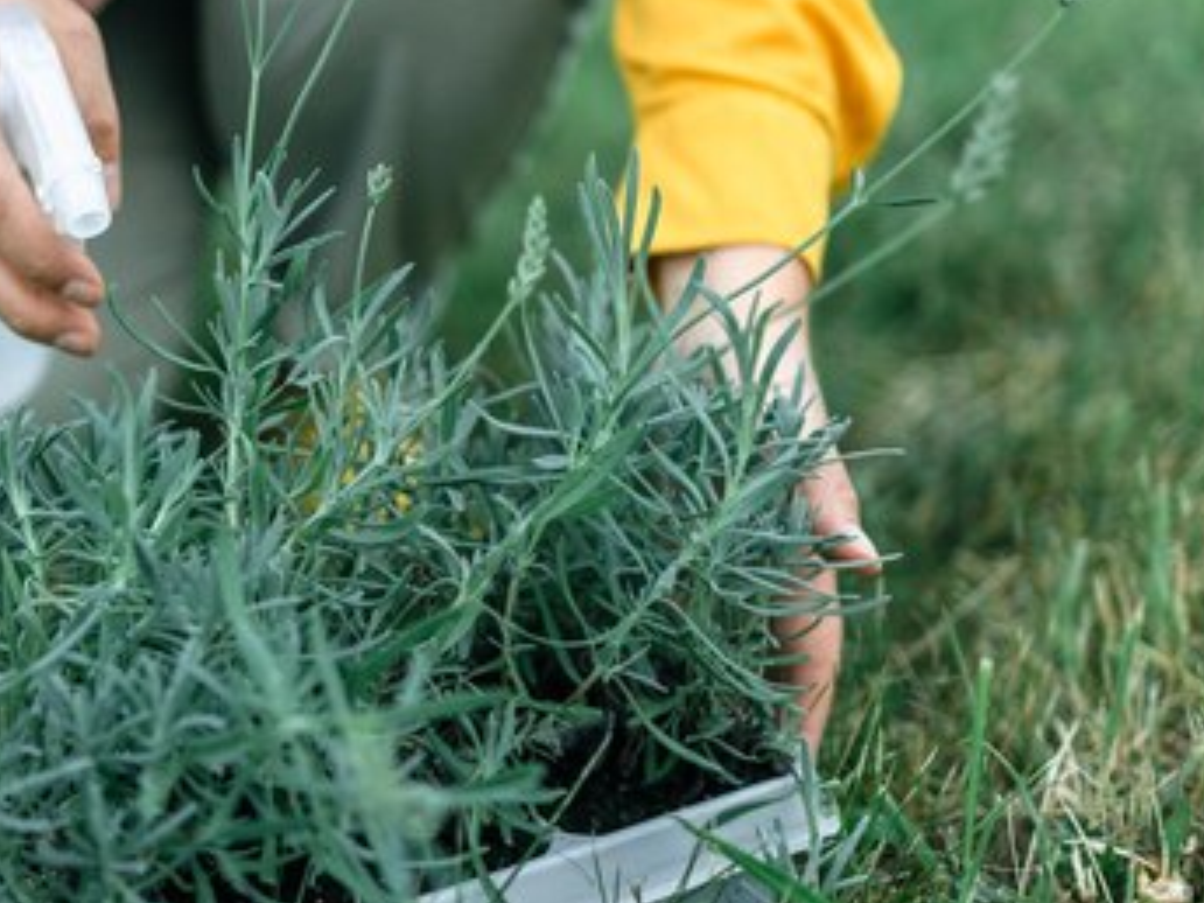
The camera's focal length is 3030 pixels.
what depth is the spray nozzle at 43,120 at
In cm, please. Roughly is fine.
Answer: 93 cm.
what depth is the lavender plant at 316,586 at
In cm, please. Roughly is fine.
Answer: 87 cm.
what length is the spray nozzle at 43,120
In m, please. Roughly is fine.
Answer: 0.08 m.
